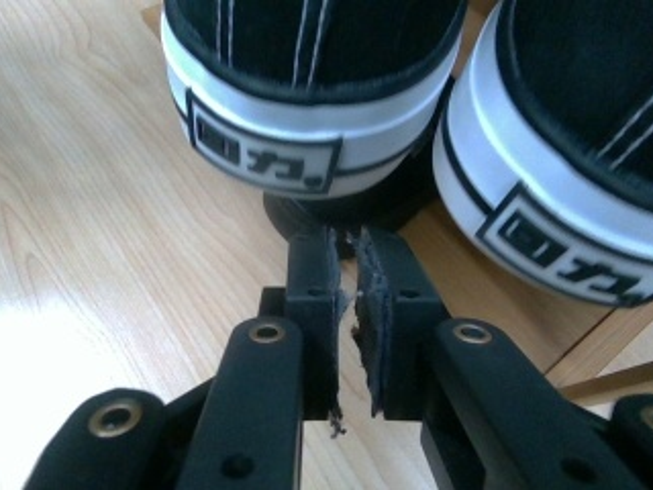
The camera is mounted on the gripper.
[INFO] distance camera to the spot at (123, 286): 29.0cm
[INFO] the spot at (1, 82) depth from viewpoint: 35.7cm
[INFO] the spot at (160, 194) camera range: 32.6cm
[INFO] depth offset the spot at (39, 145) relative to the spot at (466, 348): 26.4cm
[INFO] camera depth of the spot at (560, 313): 31.6cm
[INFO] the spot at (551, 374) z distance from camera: 29.1cm
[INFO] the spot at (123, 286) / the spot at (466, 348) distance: 27.1cm
